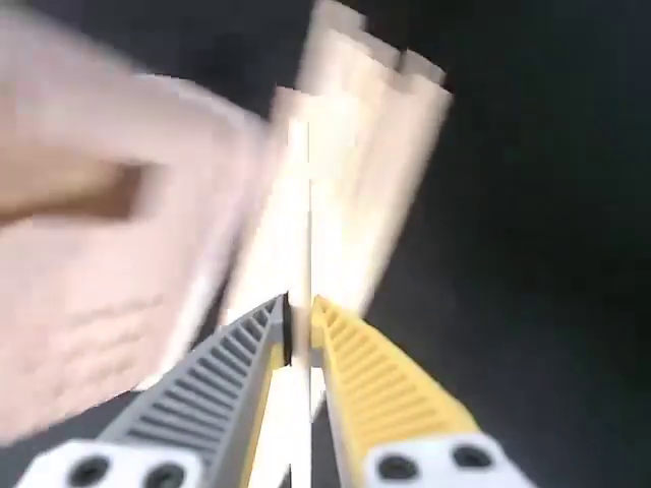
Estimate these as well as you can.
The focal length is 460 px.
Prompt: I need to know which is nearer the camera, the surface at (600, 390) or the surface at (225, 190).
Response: the surface at (600, 390)

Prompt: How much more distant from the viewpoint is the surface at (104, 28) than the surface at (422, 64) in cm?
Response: 5.4 cm

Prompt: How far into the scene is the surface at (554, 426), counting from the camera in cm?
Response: 16.6 cm

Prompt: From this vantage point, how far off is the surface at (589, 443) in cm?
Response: 16.2 cm

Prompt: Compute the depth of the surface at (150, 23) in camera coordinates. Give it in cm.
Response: 22.4 cm

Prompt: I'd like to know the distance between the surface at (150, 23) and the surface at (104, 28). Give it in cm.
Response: 2.8 cm

